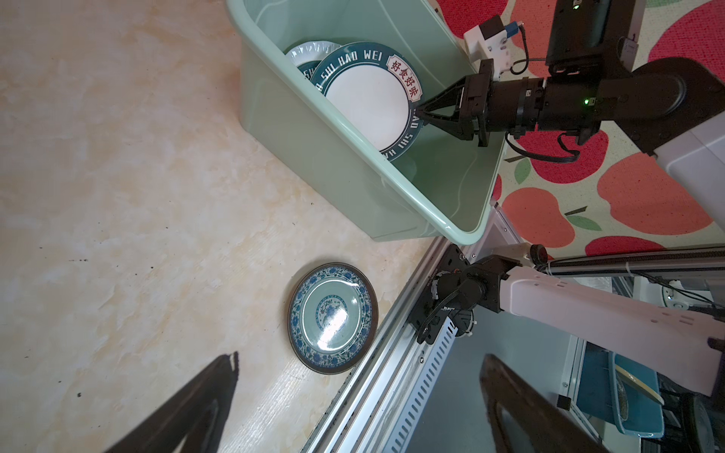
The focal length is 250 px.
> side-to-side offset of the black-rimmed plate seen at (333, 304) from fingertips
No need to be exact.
left: 4 centimetres
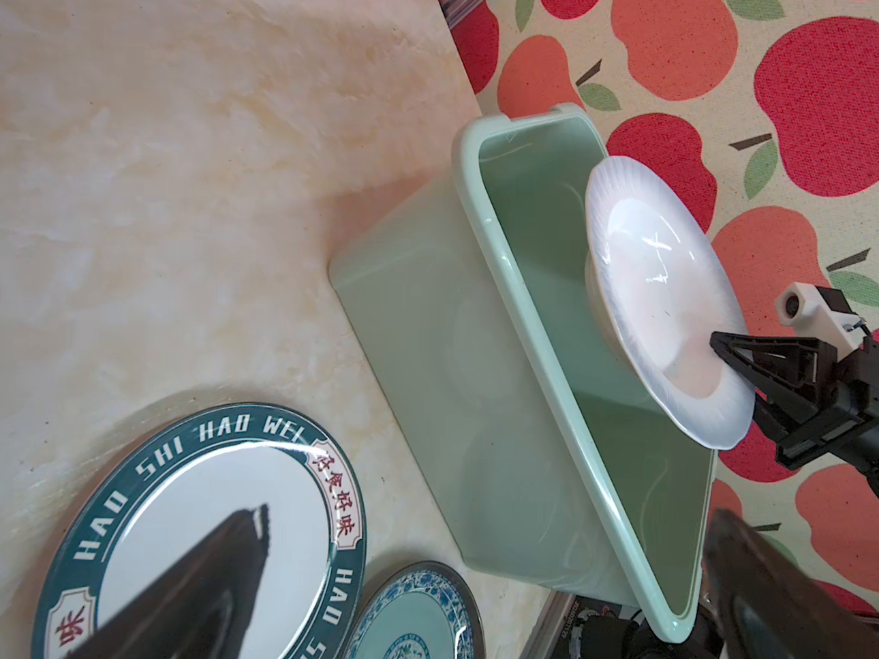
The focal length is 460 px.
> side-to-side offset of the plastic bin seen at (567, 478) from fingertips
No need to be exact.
right: 6 centimetres
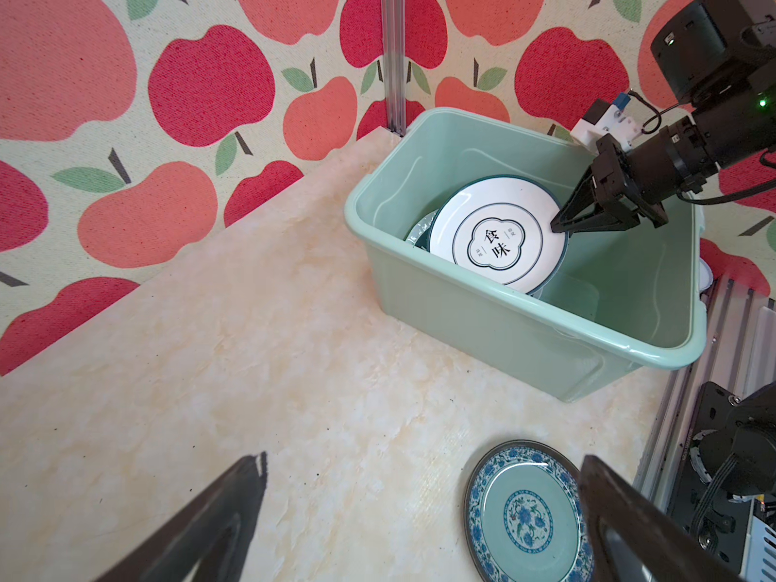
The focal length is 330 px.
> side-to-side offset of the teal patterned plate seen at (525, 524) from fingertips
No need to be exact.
right: 11 centimetres
